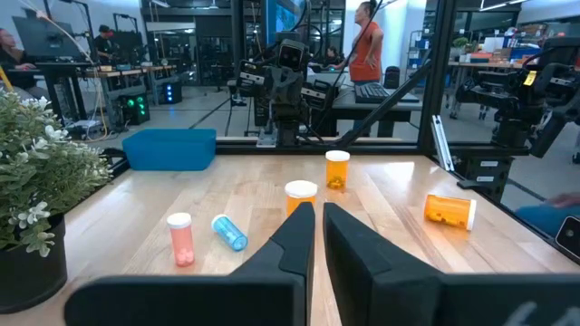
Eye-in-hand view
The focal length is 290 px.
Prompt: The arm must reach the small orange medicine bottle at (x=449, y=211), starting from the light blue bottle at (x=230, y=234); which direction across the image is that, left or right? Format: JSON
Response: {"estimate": "right"}

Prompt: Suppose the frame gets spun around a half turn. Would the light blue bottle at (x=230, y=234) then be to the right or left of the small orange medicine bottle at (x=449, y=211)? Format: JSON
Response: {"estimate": "right"}

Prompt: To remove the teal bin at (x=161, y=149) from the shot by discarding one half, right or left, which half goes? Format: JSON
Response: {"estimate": "left"}

